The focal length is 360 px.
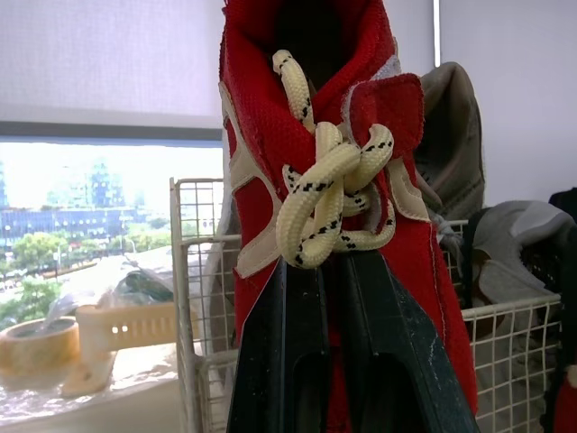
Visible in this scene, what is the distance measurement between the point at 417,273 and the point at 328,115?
4.8 cm

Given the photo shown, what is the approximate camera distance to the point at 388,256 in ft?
0.298

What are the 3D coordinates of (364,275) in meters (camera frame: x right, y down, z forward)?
(0.014, 0.012, 0.070)

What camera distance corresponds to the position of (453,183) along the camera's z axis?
0.256 m

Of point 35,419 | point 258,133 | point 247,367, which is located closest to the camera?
point 247,367

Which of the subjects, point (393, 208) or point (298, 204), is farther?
point (393, 208)

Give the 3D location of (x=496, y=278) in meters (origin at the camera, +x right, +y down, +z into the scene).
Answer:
(0.121, 0.038, 0.210)

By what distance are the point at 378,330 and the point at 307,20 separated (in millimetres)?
95

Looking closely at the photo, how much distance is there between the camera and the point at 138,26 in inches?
35.03

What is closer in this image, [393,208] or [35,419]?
[393,208]

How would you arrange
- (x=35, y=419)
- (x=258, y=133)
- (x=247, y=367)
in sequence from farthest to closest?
(x=35, y=419) > (x=258, y=133) > (x=247, y=367)

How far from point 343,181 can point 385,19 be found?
61 mm

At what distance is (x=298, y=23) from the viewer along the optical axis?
111mm

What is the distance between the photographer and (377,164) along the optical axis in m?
0.077

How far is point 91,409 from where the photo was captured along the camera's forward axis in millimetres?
310

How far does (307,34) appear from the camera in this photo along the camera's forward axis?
0.365 feet

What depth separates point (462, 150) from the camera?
0.252 m

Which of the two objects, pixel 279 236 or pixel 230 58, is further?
pixel 230 58

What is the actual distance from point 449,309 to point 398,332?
0.048 m

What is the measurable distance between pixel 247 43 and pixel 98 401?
0.351 metres

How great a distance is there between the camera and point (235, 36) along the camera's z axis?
0.104 m

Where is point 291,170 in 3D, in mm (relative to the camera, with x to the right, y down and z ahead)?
(0, -10, 81)

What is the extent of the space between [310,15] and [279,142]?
0.175 ft
